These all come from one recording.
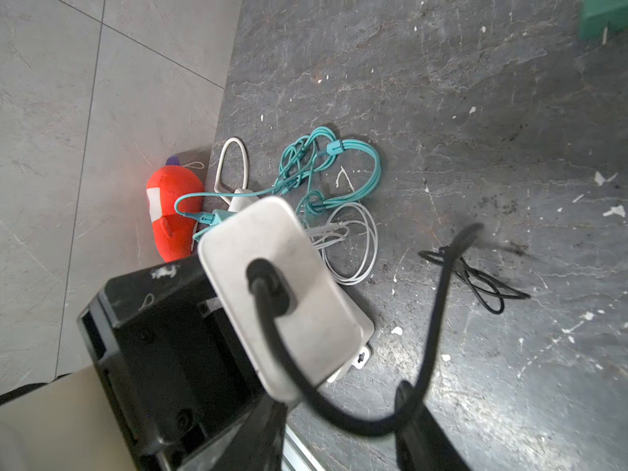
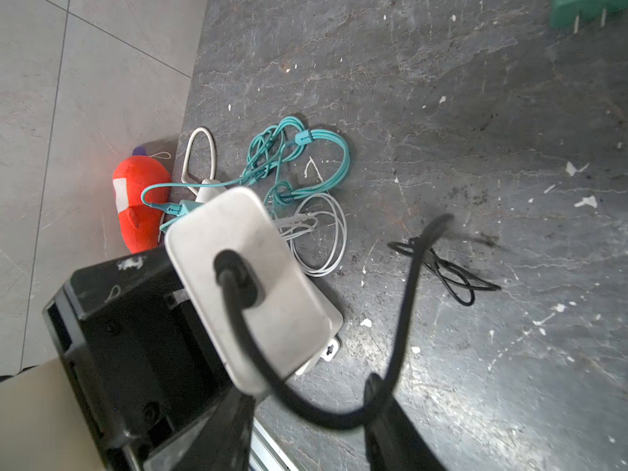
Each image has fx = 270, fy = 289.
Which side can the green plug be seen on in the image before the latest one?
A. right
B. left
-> A
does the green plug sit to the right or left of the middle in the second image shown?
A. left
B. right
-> B
